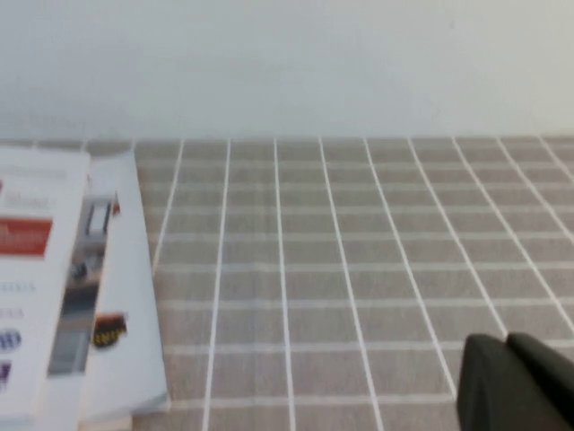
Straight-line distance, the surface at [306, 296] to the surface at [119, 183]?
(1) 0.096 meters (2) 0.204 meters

2

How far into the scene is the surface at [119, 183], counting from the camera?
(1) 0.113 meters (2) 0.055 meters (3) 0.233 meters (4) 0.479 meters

4

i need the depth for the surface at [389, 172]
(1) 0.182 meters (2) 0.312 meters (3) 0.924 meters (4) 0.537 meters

4

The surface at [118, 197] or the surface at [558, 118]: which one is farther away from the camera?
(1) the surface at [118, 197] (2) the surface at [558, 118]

2

